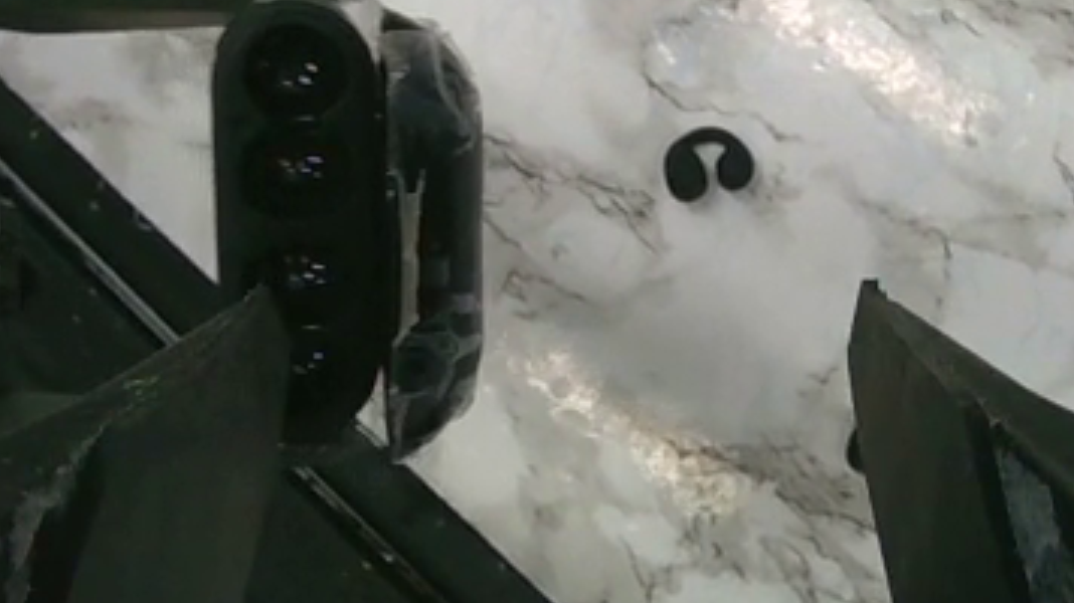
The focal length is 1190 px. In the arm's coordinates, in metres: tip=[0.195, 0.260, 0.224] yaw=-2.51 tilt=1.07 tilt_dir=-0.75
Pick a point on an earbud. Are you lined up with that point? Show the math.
Earbud: at (686, 182)
Where the gripper would land, going straight down: (825, 357)
Gap right in the image ≈ -0.038 m
Gap up in the image ≈ 0.053 m
Image right, in the arm's axes = (cos(yaw), sin(yaw)) = (cos(-2.51), sin(-2.51)) = (-0.807, -0.590)
Image up, in the arm's axes = (-sin(yaw), cos(yaw)) = (0.590, -0.807)
Move = gap right * image right + gap up * image up = -0.038 * (-0.807, -0.590) + 0.053 * (0.590, -0.807) = (0.062, -0.020) m
Goal = tip + move = (0.195, 0.260) + (0.062, -0.020) = (0.257, 0.240) m
Distance to move = sqrt(0.062^2 + (-0.020)^2) = 0.065 m
Lined up (within 0.02 m)? 0.065 >= 0.02, so no
